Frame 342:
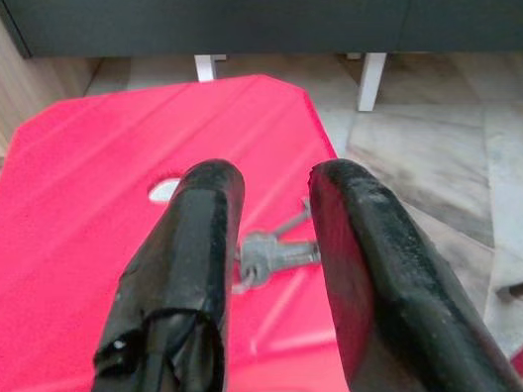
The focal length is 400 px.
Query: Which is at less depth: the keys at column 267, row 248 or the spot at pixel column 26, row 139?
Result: the keys at column 267, row 248
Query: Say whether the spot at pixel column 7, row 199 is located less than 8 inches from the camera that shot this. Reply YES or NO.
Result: NO
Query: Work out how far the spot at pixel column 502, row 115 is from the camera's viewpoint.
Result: about 40.0 inches
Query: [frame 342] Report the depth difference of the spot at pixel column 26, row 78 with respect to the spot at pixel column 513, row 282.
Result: about 4.9 inches
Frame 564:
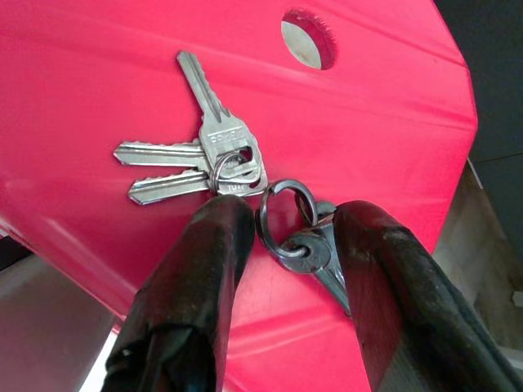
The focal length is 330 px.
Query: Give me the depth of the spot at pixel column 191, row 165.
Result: about 4.2 inches
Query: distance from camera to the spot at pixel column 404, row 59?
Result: about 7.4 inches
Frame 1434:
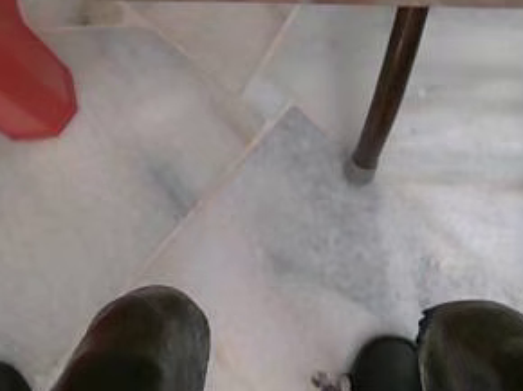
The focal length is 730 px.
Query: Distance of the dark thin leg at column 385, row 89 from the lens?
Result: about 21.6 inches
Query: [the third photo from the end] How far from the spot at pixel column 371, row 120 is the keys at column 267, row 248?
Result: about 33.4 inches
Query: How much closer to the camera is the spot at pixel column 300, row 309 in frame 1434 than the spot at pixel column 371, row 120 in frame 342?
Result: 14.3 inches
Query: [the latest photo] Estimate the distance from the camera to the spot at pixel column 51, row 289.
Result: about 26.2 inches
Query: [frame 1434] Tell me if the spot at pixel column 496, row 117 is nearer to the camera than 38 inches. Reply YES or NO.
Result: YES
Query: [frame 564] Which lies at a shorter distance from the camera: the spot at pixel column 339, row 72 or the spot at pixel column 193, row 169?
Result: the spot at pixel column 193, row 169
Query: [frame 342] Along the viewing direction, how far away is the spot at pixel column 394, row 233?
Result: about 2.5 inches
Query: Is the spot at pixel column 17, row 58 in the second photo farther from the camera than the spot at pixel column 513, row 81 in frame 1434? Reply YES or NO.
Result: NO
